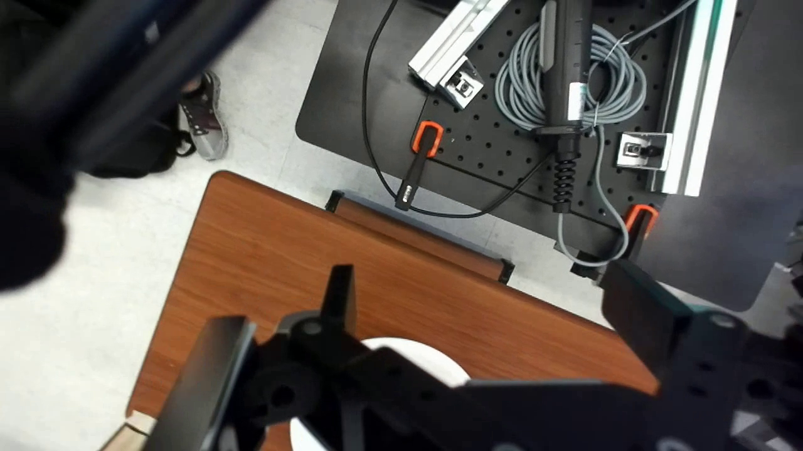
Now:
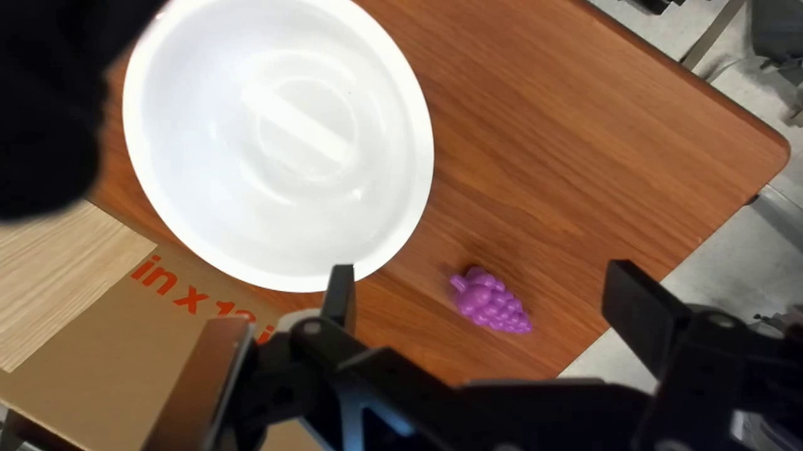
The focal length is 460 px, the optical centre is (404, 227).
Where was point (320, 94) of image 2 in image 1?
hidden
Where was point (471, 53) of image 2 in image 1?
[490, 347]
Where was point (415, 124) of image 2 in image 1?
hidden
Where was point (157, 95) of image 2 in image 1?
hidden
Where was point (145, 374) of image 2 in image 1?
out of view
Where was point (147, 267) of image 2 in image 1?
out of view
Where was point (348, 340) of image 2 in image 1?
on the gripper
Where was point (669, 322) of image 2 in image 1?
on the gripper
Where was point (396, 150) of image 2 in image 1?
hidden
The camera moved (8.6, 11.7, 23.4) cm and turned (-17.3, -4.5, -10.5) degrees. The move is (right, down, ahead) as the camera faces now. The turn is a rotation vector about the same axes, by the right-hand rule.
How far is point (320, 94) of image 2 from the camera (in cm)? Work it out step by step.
In image 1: hidden, so can't triangulate
Estimated depth ~ 34.5 cm
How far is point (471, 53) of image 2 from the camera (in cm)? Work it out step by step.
In image 1: (490, 347)
Lens distortion: small
Corrected for the turn = (490, 347) rotated by (17.3, 4.5, 10.5) degrees = (514, 223)
Parallax in y = 223 - 53 = 170 px
Pixels from centre = 223 - 227 = -4 px
Depth = (focal length * move down - pixels from centre * move ahead) / parallax = (460 * 11.7 - (-4) * 23.4) / 170 = (5382 - (-93.6)) / 170 = 5475.6 / 170 = 32.2 cm
